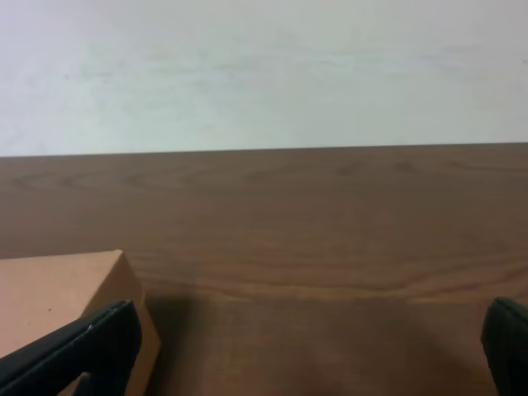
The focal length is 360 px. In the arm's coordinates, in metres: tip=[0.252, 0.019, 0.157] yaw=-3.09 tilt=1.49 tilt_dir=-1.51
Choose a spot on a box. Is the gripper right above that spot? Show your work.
Box: pixel (23, 295)
Where the gripper would land: below the image
Gap right in the image ≈ -0.169 m
Gap up in the image ≈ 0.082 m
Image right, in the arm's axes = (cos(yaw), sin(yaw)) = (cos(-3.09), sin(-3.09)) = (-0.999, -0.052)
Image up, in the arm's axes = (-sin(yaw), cos(yaw)) = (0.052, -0.999)
Move = gap right × image right + gap up × image up = -0.169 × (-0.999, -0.052) + 0.082 × (0.052, -0.999) = (0.173, -0.073) m
New position = tip + move = (0.252, 0.019) + (0.173, -0.073) = (0.425, -0.054) m
Distance to move = √(0.173² + (-0.073)²) = 0.188 m
Lined up (within 0.02 m)? 0.188 ≥ 0.02, so no
